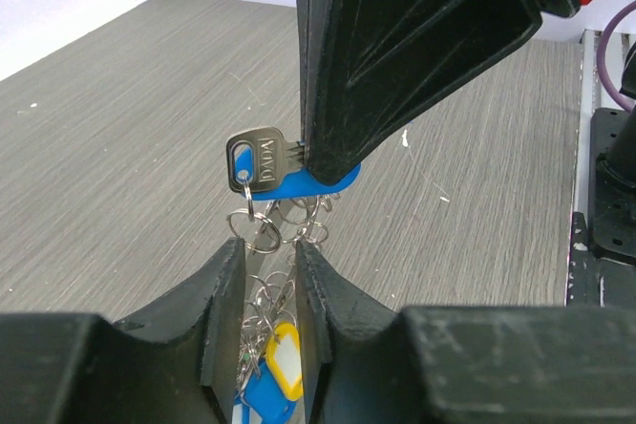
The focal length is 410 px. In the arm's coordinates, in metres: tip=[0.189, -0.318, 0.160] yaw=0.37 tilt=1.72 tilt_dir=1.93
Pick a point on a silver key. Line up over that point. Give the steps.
Silver key: at (278, 154)
Where the gripper would land: (294, 409)
Error right in the picture ≈ 0.006 m, ignoring height (the point only appears left of the landing spot because of the viewpoint)
Error up in the picture ≈ 0.015 m
Picture right, in the arm's axes = (cos(yaw), sin(yaw)) = (cos(0.37), sin(0.37)) = (0.932, 0.362)
Picture up, in the arm's axes = (-sin(yaw), cos(yaw)) = (-0.362, 0.932)
Move = error right × picture right + error up × picture up = 0.006 × (0.932, 0.362) + 0.015 × (-0.362, 0.932) = (0.000, 0.016) m
New position = tip + move = (0.189, -0.318) + (0.000, 0.016) = (0.189, -0.302) m
Length of the move = √(0.000² + 0.016²) = 0.016 m
Lined up before moving (within 0.02 m)? 0.016 < 0.02, so yes
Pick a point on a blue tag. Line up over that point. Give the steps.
Blue tag: at (301, 186)
Where the gripper would land: (294, 409)
Error right in the picture ≈ 0.013 m
Error up in the picture ≈ 0.014 m
Picture right, in the arm's axes = (cos(yaw), sin(yaw)) = (cos(0.37), sin(0.37)) = (0.932, 0.362)
Picture up, in the arm's axes = (-sin(yaw), cos(yaw)) = (-0.362, 0.932)
Move = error right × picture right + error up × picture up = 0.013 × (0.932, 0.362) + 0.014 × (-0.362, 0.932) = (0.007, 0.018) m
New position = tip + move = (0.189, -0.318) + (0.007, 0.018) = (0.196, -0.300) m
Length of the move = √(0.007² + 0.018²) = 0.019 m
Lined up before moving (within 0.02 m)? 0.019 < 0.02, so yes
